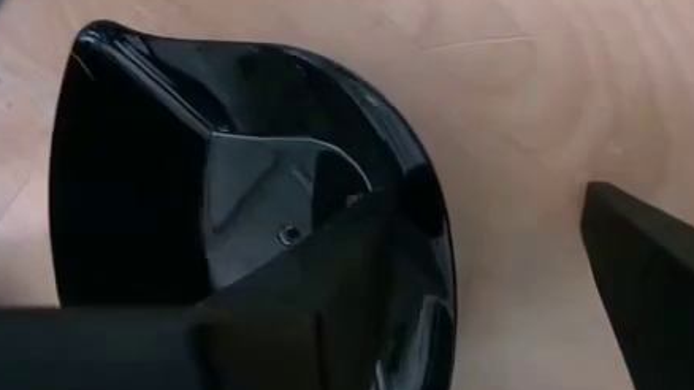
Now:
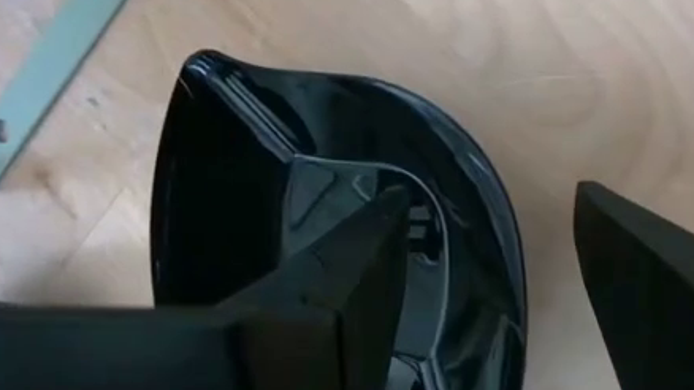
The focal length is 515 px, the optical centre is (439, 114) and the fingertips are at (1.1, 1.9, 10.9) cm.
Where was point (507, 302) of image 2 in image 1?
[431, 277]
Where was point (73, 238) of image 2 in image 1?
out of view
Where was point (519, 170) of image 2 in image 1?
[446, 137]
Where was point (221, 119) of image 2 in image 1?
[127, 96]
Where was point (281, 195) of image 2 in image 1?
[200, 178]
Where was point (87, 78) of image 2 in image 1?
out of view
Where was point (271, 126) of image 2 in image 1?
[183, 102]
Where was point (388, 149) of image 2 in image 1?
[312, 123]
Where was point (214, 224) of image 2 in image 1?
[133, 208]
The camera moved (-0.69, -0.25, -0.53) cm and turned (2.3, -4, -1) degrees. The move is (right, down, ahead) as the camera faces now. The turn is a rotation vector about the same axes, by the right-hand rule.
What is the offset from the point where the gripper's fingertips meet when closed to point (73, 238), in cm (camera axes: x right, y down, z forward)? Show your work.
In image 1: out of view, so can't triangulate
Estimated depth ≈ 15.0 cm
Right of the camera ≈ -10.8 cm
Down from the camera ≈ 3.7 cm
Offset = (right, down, depth) − fingertips = (-10.8, 3.7, 15.0) − (1.1, 1.9, 10.9) = (-11.9, 1.8, 4.1) cm
Between the fingers? no
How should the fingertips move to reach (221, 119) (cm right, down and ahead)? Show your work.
In image 1: (127, 96)
Lens distortion: small
Corrected for the turn = (127, 96) rotated by (-2.3, 4, 1) degrees = (175, 112)
Parallax in x = 175 − 221 = -46 px
Pixels from centre = 175 − 439 = -264 px
Depth = (focal length × move right − pixels from centre × move ahead) / parallax = (515 × (-0.69) − (-264) × (-0.53)) / (-46) = (-355.35 − 139.92) / (-46) = -495.27 / (-46) = 10.8 cm
Right of the camera = (x − centre x) × depth / focal length = (221 − 439) × 10.8 / 515 = -4.6 cm
Down from the camera = (y − centre y) × depth / focal length = (119 − 114) × 10.8 / 515 = 0.1 cm
Offset = (right, down, depth) − fingertips = (-4.6, 0.1, 10.8) − (1.1, 1.9, 10.9) = (-5.7, -1.8, -0.1) cm
Between the fingers? no
